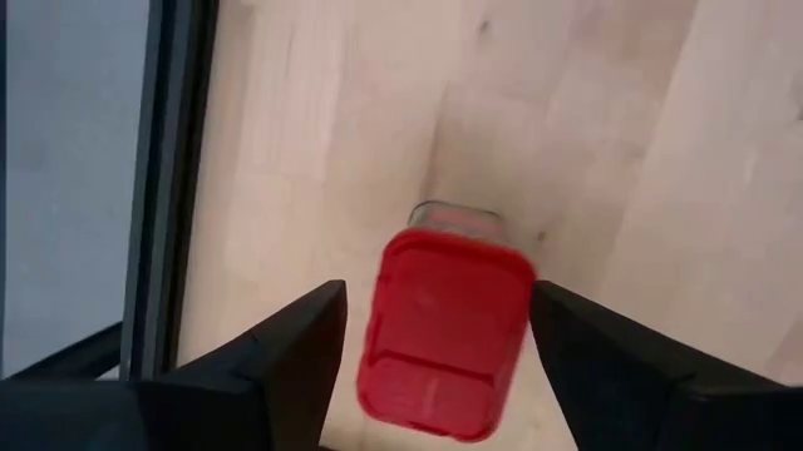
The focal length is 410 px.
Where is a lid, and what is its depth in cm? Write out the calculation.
Position in the image: (449, 308)
Endpoints: (371, 315), (517, 352)
Size in pixels = √((517 − 371)² + (352 − 315)²) = 151 px
Real size ≈ 4.4 cm
Distance from the camera = focal length × real size ÷ size in pixels = 410 × 4.4 ÷ 151 = 11.9 cm
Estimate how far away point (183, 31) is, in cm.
17.5
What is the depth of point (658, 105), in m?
0.171
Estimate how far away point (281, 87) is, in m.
0.192
